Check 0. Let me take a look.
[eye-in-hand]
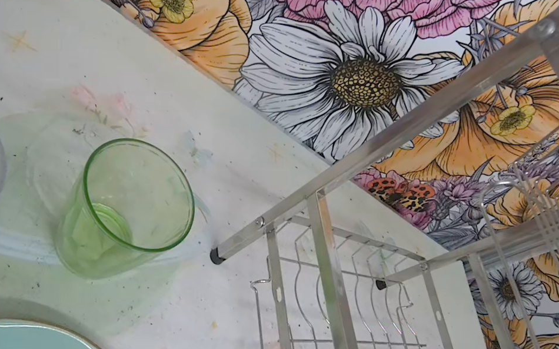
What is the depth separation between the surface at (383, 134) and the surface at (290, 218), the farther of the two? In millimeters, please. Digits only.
99
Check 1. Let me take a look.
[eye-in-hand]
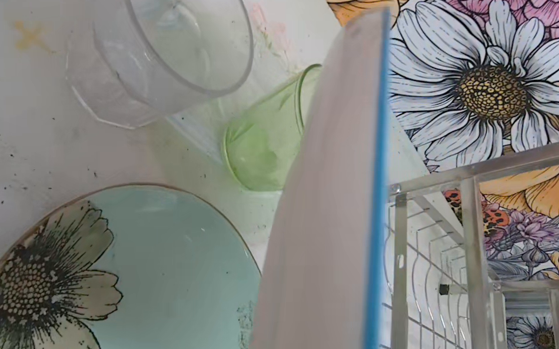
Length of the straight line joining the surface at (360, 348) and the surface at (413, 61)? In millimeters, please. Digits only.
587
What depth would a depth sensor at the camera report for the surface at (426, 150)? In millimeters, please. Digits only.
701
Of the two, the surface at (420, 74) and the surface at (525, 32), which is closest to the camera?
surface at (525, 32)
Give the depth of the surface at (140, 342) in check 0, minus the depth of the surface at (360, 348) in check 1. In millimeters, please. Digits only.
261
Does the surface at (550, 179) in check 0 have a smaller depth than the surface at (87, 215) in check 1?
no
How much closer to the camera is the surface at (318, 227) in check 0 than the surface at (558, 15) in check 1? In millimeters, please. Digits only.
181
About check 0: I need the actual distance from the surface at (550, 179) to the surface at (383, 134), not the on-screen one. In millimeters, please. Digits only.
627
